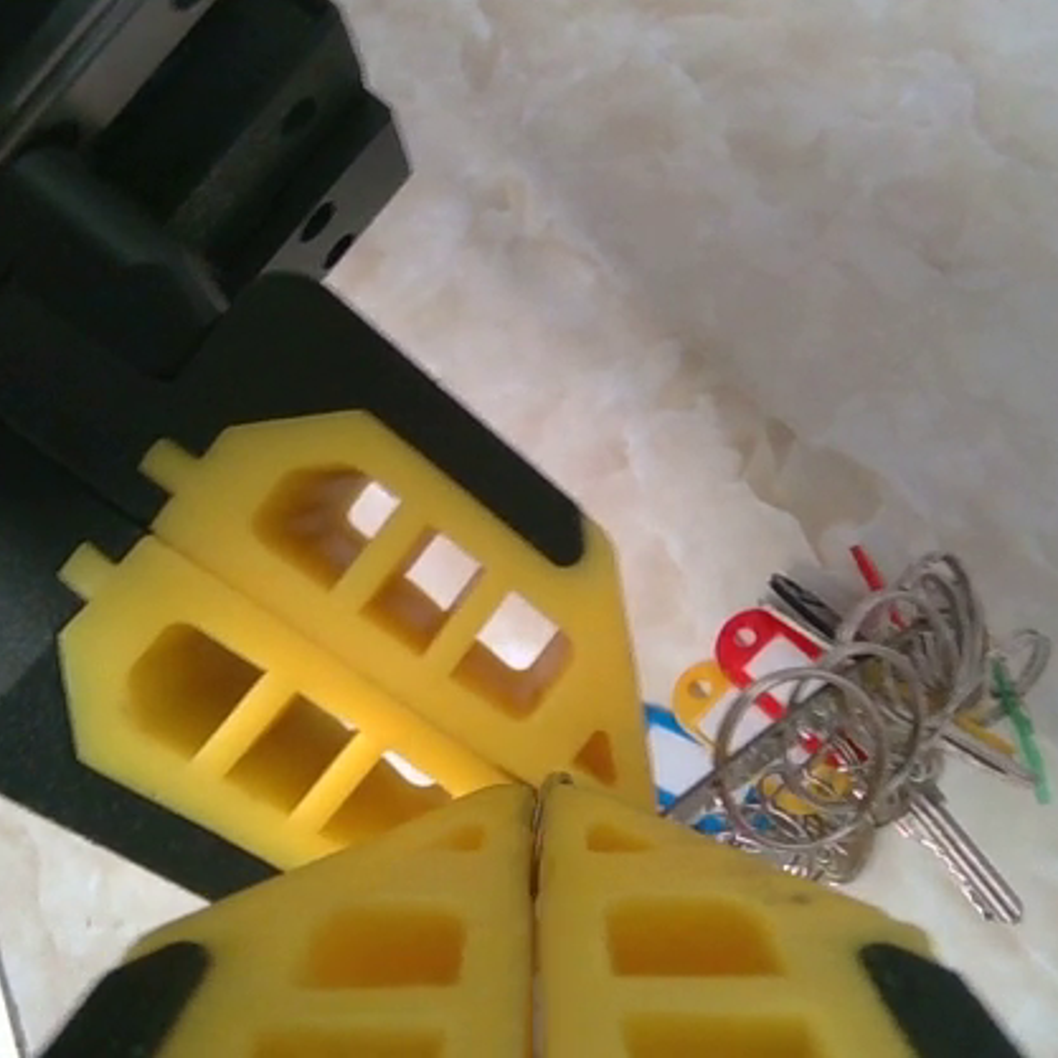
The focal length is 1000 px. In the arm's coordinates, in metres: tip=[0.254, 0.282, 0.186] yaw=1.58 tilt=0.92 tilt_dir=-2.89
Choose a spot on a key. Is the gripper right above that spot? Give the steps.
Key: at (924, 823)
Going straight down, the gripper lands at: (752, 885)
Error right in the image ≈ 0.042 m
Error up in the image ≈ 0.013 m
Image right, in the arm's axes = (cos(yaw), sin(yaw)) = (cos(1.58), sin(1.58)) = (-0.009, 1.000)
Image up, in the arm's axes = (-sin(yaw), cos(yaw)) = (-1.000, -0.009)
Move = error right * image right + error up * image up = 0.042 * (-0.009, 1.000) + 0.013 * (-1.000, -0.009) = (-0.013, 0.042) m
Goal = tip + move = (0.254, 0.282) + (-0.013, 0.042) = (0.241, 0.324) m
Distance to move = sqrt((-0.013)^2 + 0.042^2) = 0.044 m
Lined up (within 0.02 m)? 0.044 >= 0.02, so no
